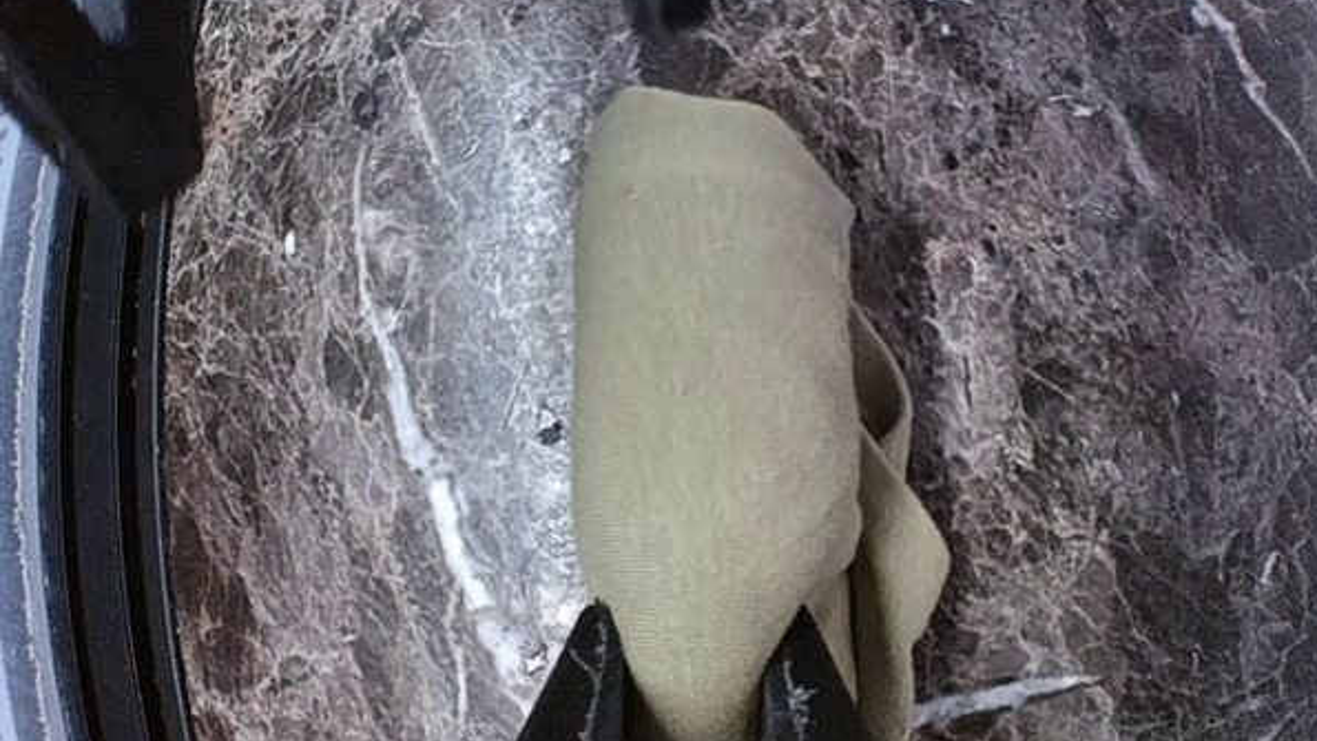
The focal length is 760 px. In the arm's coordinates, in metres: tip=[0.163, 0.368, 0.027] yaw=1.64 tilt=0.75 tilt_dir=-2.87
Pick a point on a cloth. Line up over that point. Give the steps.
Cloth: at (740, 412)
Where the gripper would land: (690, 674)
Offset right in the picture ≈ 0.010 m
Offset up in the picture ≈ 0.033 m
Picture right, in the arm's axes = (cos(yaw), sin(yaw)) = (cos(1.64), sin(1.64)) = (-0.069, 0.998)
Picture up, in the arm's axes = (-sin(yaw), cos(yaw)) = (-0.998, -0.069)
Move = offset right × picture right + offset up × picture up = 0.010 × (-0.069, 0.998) + 0.033 × (-0.998, -0.069) = (-0.034, 0.008) m
Goal = tip + move = (0.163, 0.368) + (-0.034, 0.008) = (0.129, 0.376) m
Length of the move = √((-0.034)² + 0.008²) = 0.035 m
Already lined up (within 0.02 m)? 0.035 ≥ 0.02, so no
